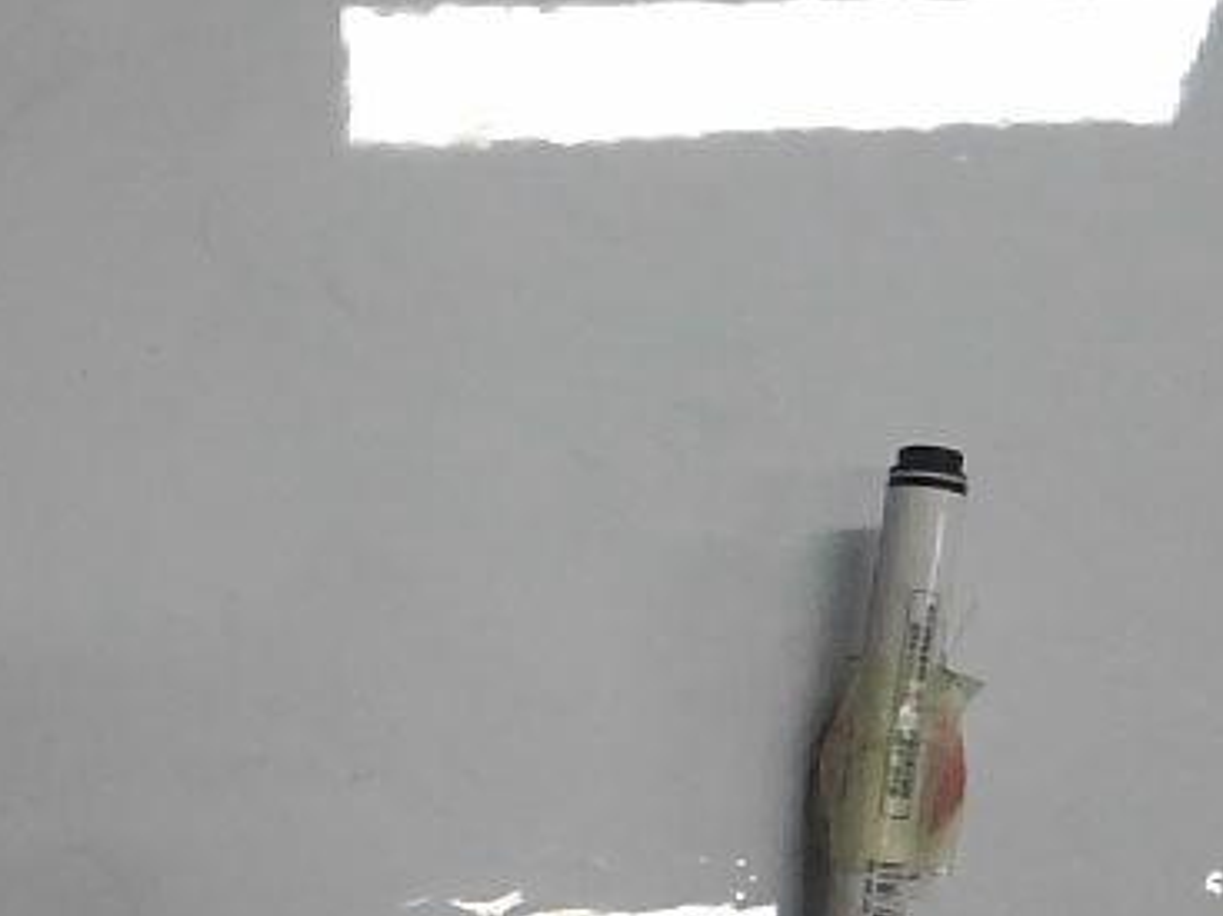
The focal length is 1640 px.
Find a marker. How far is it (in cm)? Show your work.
Position in the image: (894, 761)
Edges: (824, 800), (957, 801)
Apparent span = sqrt((957 - 824)^2 + (801 - 800)^2) = 133 px
Actual span: about 2.7 cm
Distance = focal length * actual span / apparent span = 1640 * 2.7 / 133 = 33.3 cm
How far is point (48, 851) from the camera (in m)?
0.31
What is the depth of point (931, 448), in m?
0.32
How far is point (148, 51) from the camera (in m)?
0.33
